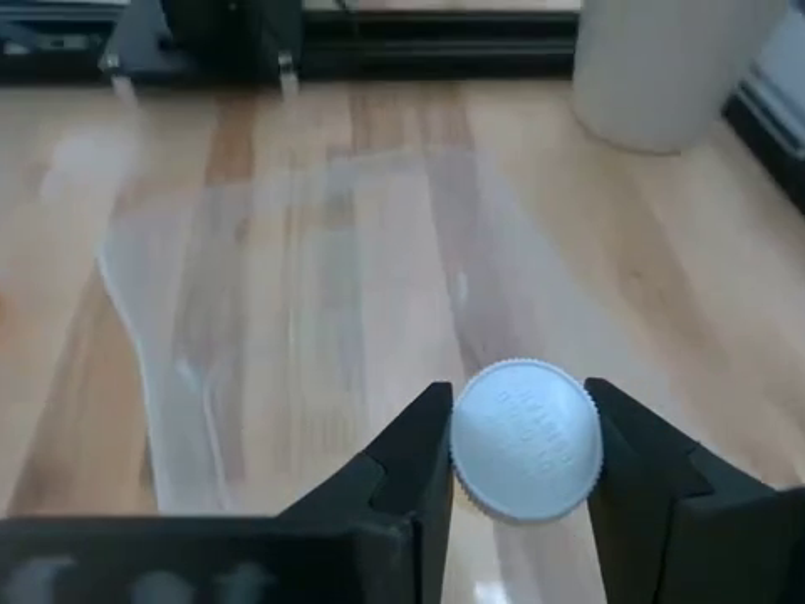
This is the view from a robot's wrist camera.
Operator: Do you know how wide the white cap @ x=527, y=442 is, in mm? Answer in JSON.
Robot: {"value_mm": 23}
